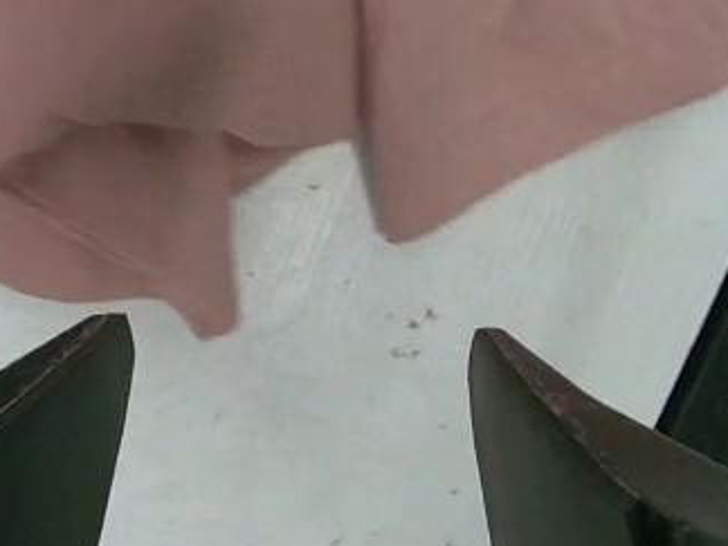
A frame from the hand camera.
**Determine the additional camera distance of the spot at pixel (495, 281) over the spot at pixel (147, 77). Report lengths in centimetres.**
5.6cm

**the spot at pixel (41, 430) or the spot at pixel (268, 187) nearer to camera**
the spot at pixel (41, 430)

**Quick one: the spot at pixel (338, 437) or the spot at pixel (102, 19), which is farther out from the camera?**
the spot at pixel (338, 437)

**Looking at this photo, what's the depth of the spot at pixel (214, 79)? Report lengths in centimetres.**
28.1cm

